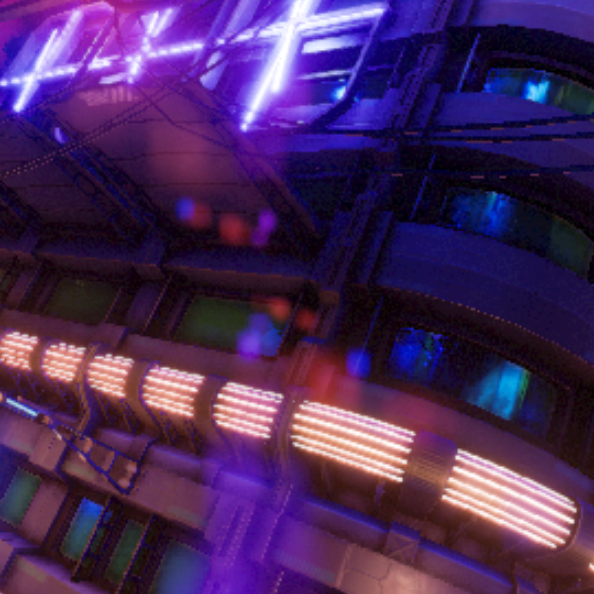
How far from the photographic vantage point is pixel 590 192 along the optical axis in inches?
496

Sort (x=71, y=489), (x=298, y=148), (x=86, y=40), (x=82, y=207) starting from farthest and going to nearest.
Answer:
(x=86, y=40), (x=82, y=207), (x=298, y=148), (x=71, y=489)

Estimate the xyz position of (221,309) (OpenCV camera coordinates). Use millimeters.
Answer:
(-1632, 241, 14744)

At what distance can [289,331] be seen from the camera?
12778 mm

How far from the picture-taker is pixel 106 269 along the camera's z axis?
1689 cm

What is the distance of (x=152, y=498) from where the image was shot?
12192mm

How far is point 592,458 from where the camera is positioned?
1234cm

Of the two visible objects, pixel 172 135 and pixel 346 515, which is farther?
pixel 172 135

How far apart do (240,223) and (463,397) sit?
5329mm

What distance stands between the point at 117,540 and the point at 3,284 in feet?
32.0

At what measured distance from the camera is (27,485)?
49.3 feet

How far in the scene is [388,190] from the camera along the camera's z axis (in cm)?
1305

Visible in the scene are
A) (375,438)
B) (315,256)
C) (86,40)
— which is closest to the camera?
(375,438)

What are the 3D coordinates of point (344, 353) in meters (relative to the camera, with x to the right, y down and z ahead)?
(0.78, 0.95, 12.22)

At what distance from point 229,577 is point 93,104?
26.0ft

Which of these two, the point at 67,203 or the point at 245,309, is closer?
the point at 245,309

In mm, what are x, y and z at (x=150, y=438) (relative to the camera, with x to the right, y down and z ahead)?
(-2814, 2685, 13340)

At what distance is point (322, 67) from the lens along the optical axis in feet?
54.7

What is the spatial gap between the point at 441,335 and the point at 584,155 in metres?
4.16

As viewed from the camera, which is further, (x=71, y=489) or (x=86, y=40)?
(x=86, y=40)

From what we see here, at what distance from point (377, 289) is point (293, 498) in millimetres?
3718

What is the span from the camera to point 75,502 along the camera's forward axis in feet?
45.6

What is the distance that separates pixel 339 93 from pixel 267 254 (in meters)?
4.94
